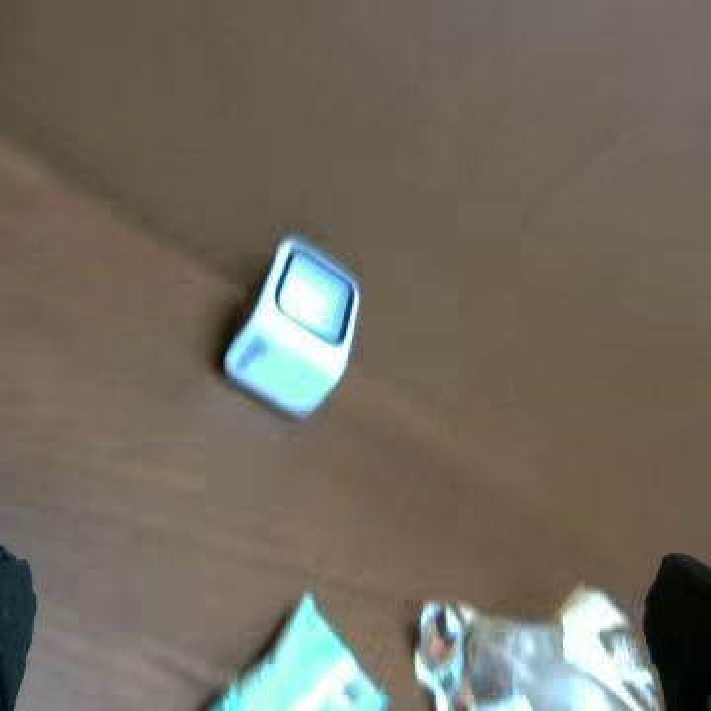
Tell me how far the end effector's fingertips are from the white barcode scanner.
roughly 42 centimetres
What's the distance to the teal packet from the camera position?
roughly 35 centimetres
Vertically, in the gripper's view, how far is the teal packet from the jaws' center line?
down 24 centimetres
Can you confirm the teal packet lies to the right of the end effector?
no
